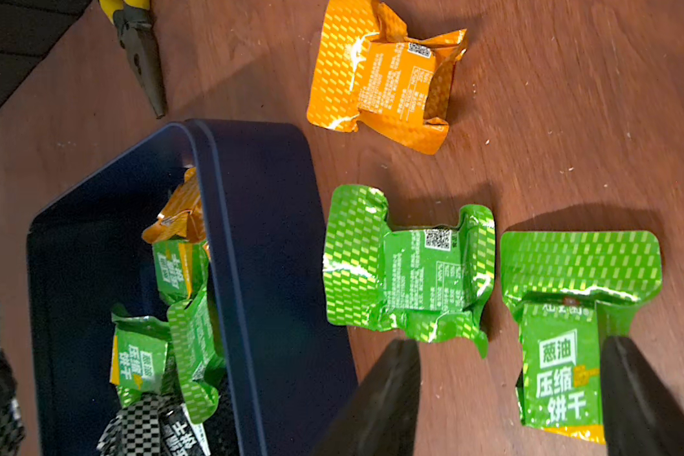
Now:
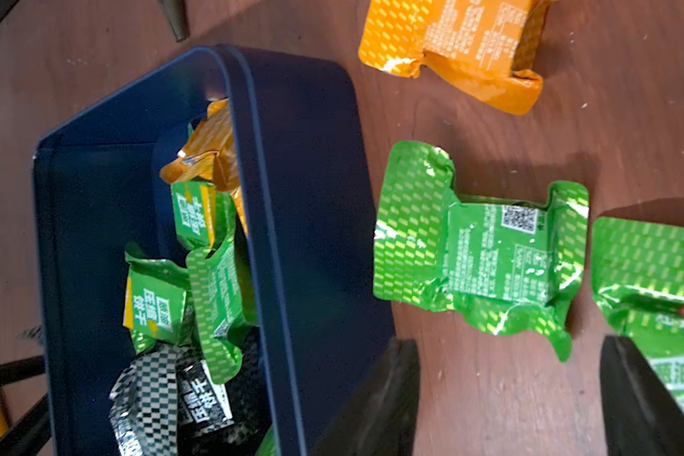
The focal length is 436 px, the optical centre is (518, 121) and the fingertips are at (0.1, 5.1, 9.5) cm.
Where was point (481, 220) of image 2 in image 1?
[409, 245]
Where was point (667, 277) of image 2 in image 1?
[551, 273]
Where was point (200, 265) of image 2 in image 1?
[180, 317]
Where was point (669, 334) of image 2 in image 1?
[552, 318]
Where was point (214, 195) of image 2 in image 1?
[190, 250]
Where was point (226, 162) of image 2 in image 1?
[198, 218]
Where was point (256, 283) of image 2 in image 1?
[223, 324]
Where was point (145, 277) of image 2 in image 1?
[130, 333]
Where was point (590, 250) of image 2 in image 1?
[498, 260]
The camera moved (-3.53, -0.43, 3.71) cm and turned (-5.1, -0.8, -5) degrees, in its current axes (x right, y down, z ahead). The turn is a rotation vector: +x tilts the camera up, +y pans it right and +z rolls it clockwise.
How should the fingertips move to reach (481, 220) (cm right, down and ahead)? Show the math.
In image 1: (409, 245)
Lens distortion: small
Without the rotation = (409, 245) rotated by (5.1, 0.8, 5) degrees = (409, 194)
Parallax in x = 409 - 481 = -72 px
Pixels from centre = 409 - 518 = -109 px
Depth = (focal length * move right - pixels from centre * move ahead) / parallax = (436 * (-3.53) - (-109) * 3.71) / (-72) = (-1539.08 - (-404.39)) / (-72) = -1134.69 / (-72) = 15.8 cm
Right of the camera ~ -1.3 cm
Down from the camera ~ 3.4 cm
From the fingertips = (right, down, depth) - fingertips = (-1.3, 3.4, 15.8) - (0.1, 5.1, 9.5) = (-1.4, -1.7, 6.3) cm
Between the fingers? no
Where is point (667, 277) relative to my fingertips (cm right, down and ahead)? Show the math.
In image 1: (551, 273)
Lens distortion: small
Without the rotation = (551, 273) rotated by (5.1, 0.8, 5) degrees = (545, 233)
Parallax in x = 545 - 667 = -122 px
Pixels from centre = 545 - 518 = 27 px
Depth = (focal length * move right - pixels from centre * move ahead) / parallax = (436 * (-3.53) - 27 * 3.71) / (-122) = (-1539.08 - 100.17) / (-122) = -1639.25 / (-122) = 13.4 cm
Right of the camera ~ 4.6 cm
Down from the camera ~ 4.5 cm
From the fingertips = (right, down, depth) - fingertips = (4.6, 4.5, 13.4) - (0.1, 5.1, 9.5) = (4.5, -0.6, 3.9) cm
Between the fingers? no
